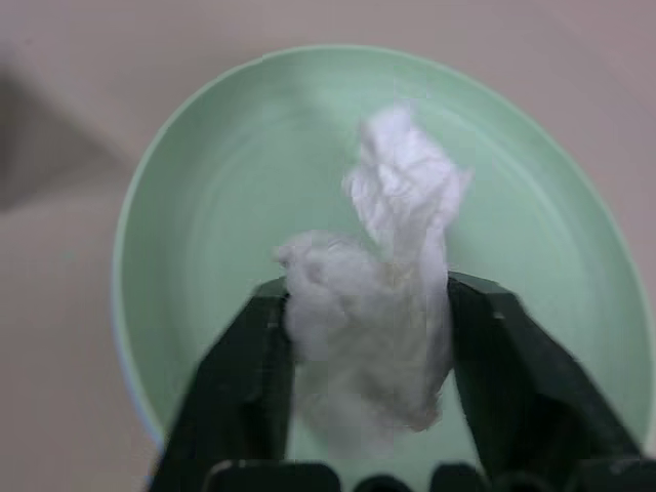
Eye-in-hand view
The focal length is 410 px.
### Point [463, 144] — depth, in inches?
approximately 7.9 in

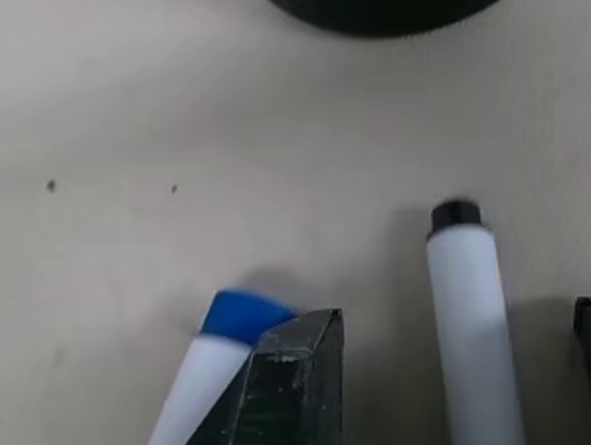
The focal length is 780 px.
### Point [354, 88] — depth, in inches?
approximately 5.4 in

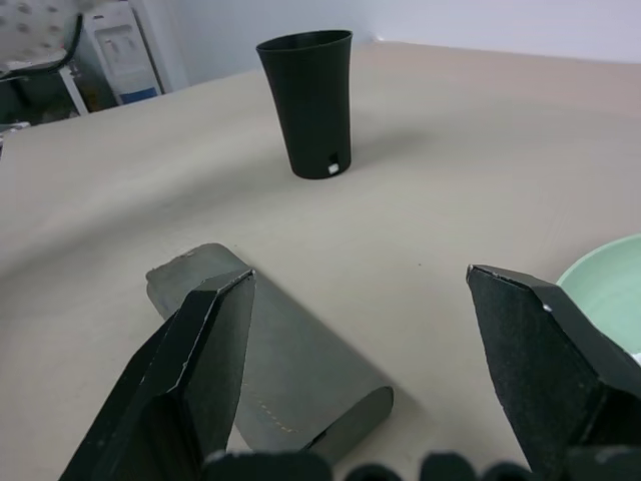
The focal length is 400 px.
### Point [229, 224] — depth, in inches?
approximately 11.8 in

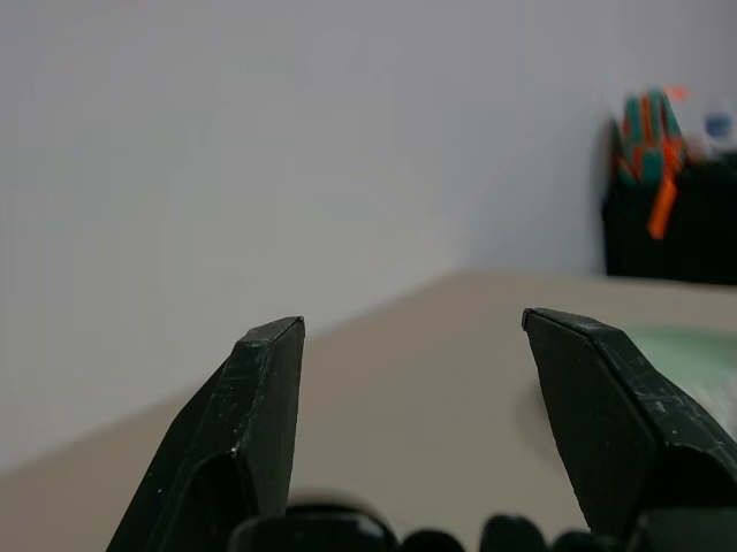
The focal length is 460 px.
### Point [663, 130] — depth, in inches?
approximately 42.9 in

